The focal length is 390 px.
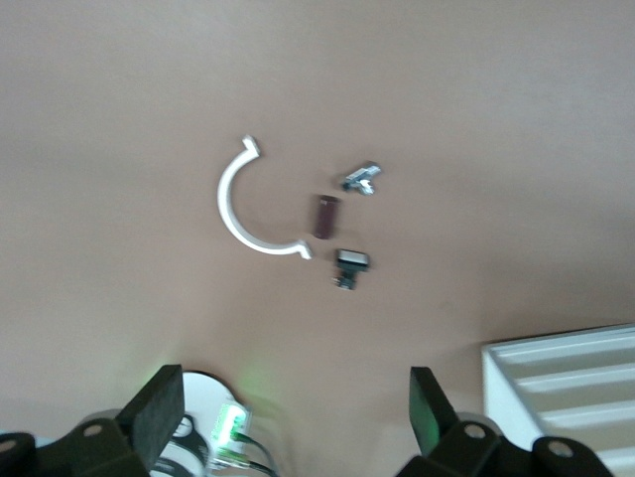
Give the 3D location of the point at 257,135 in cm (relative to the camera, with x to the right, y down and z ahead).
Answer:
(-9.0, -15.3, 54.9)

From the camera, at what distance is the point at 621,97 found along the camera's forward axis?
0.515 metres

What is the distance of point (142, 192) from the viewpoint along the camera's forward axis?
58.6 centimetres

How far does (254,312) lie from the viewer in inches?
26.00

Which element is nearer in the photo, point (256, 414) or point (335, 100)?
point (335, 100)

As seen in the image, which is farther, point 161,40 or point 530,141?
point 530,141

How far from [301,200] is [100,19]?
0.354 meters

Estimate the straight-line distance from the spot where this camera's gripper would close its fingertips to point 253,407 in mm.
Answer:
645

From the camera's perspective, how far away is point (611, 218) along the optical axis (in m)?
0.580

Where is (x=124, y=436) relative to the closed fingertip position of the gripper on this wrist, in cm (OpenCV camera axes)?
(-4.6, -0.7, -5.6)

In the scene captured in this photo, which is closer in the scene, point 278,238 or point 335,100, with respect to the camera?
point 335,100

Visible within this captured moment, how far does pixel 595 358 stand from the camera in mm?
618

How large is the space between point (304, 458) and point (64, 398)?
490 mm

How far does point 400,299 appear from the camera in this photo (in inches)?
25.33

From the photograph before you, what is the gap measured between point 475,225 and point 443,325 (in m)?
0.185

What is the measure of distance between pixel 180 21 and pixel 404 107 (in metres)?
0.317

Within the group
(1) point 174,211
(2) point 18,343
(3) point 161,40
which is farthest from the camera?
(2) point 18,343

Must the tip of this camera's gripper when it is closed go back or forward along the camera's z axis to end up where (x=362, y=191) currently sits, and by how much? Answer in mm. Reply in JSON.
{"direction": "forward", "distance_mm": 398}

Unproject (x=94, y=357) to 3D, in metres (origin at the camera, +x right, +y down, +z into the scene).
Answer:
(-0.419, 0.212, 0.707)

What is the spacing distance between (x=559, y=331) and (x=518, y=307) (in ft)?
0.302

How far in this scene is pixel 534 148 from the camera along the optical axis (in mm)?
544

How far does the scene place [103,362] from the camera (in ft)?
2.334

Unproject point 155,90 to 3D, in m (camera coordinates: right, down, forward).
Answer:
(-0.229, -0.210, 0.530)

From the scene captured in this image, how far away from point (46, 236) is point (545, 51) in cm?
78.5

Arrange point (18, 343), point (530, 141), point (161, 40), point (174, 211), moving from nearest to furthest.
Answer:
point (161, 40) < point (530, 141) < point (174, 211) < point (18, 343)

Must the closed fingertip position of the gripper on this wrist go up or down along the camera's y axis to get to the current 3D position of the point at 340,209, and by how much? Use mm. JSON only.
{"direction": "up", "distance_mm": 113}

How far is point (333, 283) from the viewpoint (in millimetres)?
635
